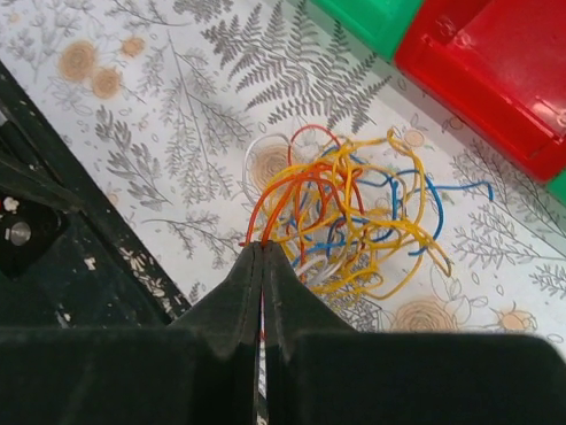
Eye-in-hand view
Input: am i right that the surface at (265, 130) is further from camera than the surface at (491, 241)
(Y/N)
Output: Y
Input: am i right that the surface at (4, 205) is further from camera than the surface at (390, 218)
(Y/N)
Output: Y
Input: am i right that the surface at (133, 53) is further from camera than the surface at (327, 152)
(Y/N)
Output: Y
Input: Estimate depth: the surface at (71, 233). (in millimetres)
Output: Maybe 368 mm.
